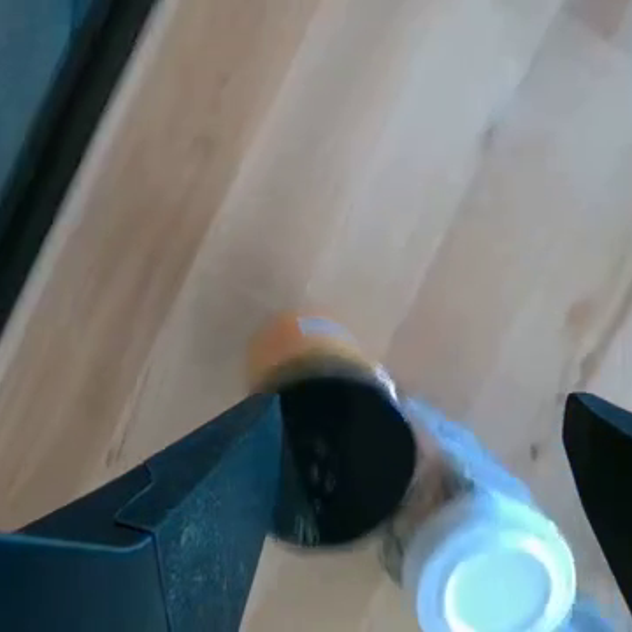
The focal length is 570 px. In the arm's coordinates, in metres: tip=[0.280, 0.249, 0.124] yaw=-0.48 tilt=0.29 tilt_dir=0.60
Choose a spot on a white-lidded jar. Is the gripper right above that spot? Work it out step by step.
White-lidded jar: pixel (504, 571)
Where the gripper would land: (354, 328)
Gap right in the image ≈ 0.029 m
Gap up in the image ≈ -0.054 m
Image right, in the arm's axes = (cos(yaw), sin(yaw)) = (cos(-0.48), sin(-0.48)) = (0.887, -0.462)
Image up, in the arm's axes = (-sin(yaw), cos(yaw)) = (0.462, 0.887)
Move = gap right × image right + gap up × image up = 0.029 × (0.887, -0.462) + (-0.054) × (0.462, 0.887) = (0.001, -0.061) m
New position = tip + move = (0.280, 0.249) + (0.001, -0.061) = (0.281, 0.188) m
Length of the move = √(0.001² + (-0.061)²) = 0.061 m
Lined up (within 0.02 m)? 0.061 ≥ 0.02, so no
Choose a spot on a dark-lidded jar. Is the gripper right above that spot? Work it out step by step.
Dark-lidded jar: pixel (334, 459)
Where the gripper would land: (354, 328)
Gap right in the image ≈ -0.017 m
Gap up in the image ≈ -0.018 m
Image right, in the arm's axes = (cos(yaw), sin(yaw)) = (cos(-0.48), sin(-0.48)) = (0.887, -0.462)
Image up, in the arm's axes = (-sin(yaw), cos(yaw)) = (0.462, 0.887)
Move = gap right × image right + gap up × image up = -0.017 × (0.887, -0.462) + (-0.018) × (0.462, 0.887) = (-0.023, -0.008) m
New position = tip + move = (0.280, 0.249) + (-0.023, -0.008) = (0.257, 0.241) m
Length of the move = √((-0.023)² + (-0.008)²) = 0.024 m
Lined up (within 0.02 m)? 0.024 ≥ 0.02, so no
